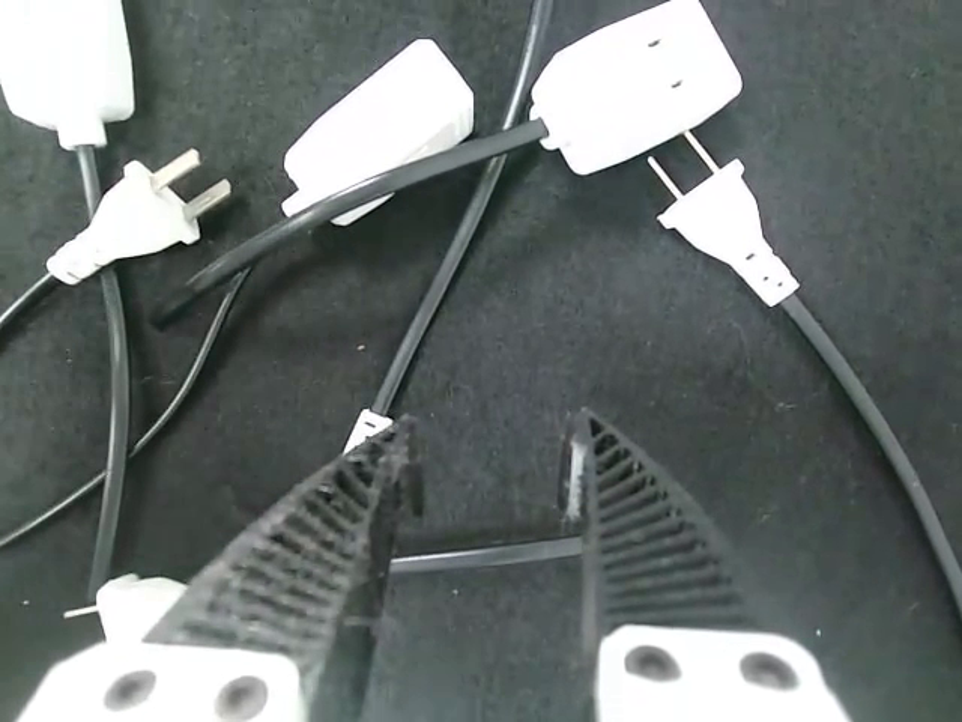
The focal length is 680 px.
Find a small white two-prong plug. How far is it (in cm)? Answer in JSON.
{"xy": [716, 217], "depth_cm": 18.3}
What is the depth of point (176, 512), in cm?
19.3
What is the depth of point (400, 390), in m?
0.193
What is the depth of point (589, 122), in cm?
17.1
